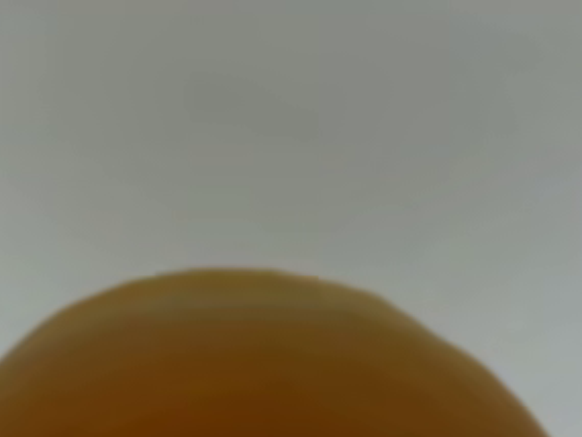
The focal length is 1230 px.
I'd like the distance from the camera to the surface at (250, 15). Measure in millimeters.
210
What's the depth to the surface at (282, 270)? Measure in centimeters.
22.1
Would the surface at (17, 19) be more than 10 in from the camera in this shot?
no
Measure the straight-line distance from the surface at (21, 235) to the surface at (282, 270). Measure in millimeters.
47
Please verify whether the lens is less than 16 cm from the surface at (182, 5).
no
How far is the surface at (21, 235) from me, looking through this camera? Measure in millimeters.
217
